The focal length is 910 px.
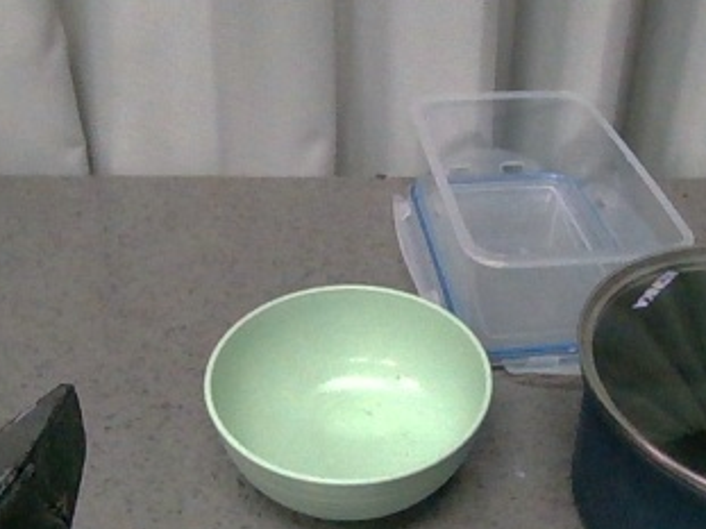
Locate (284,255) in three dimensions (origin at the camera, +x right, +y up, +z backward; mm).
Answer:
(-47, 7, -635)

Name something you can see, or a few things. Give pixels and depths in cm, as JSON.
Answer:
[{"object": "green bowl", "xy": [346, 400], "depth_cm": 49.2}]

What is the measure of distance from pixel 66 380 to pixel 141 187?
232 mm

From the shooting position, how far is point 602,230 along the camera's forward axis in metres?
0.629

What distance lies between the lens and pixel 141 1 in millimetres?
625

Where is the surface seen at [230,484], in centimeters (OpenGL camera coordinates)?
(-6.1, -10.9, -46.0)

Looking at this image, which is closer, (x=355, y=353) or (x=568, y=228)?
(x=355, y=353)

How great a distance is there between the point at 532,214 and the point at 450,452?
1.037 feet

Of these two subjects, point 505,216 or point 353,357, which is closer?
point 353,357

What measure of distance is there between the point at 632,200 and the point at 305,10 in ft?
0.868

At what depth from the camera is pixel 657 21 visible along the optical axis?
683 mm

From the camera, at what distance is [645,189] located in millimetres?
577

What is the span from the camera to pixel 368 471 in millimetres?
456

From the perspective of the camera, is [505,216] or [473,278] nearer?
[473,278]

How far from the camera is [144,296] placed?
23.36 inches

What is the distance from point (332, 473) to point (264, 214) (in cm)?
27.1

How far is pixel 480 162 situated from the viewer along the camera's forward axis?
2.291 feet

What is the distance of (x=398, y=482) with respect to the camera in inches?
15.49
